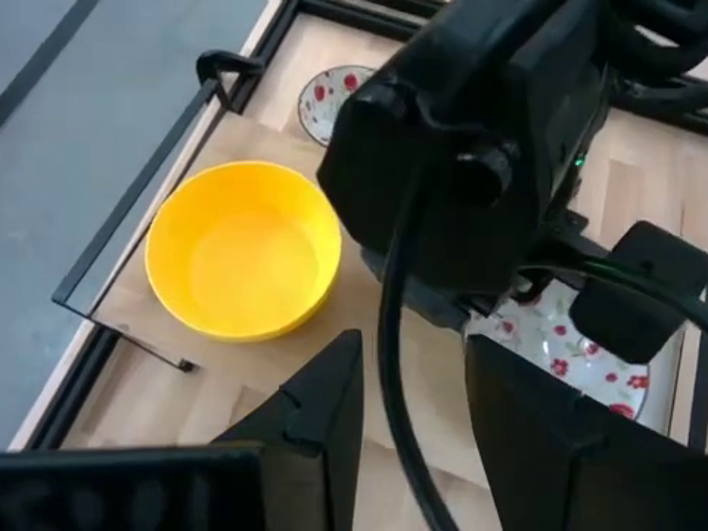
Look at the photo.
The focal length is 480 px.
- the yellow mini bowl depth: 36 cm.
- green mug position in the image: No green mug in view.
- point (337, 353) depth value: 9 cm.
